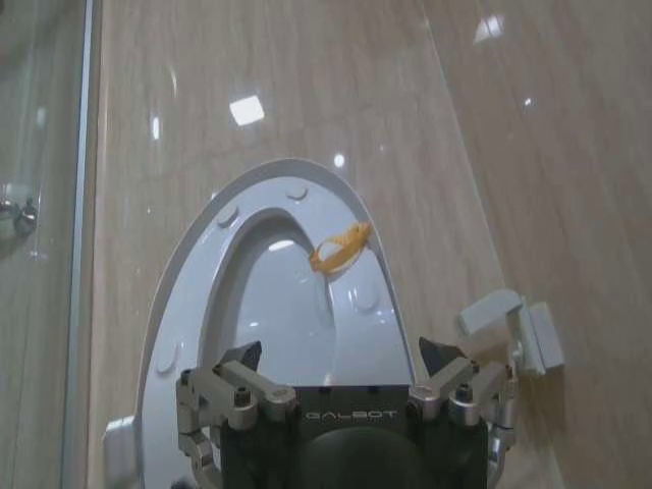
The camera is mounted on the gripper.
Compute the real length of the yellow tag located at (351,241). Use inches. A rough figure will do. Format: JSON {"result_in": 4}
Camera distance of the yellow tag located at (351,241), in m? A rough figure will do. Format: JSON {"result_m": 0.48}
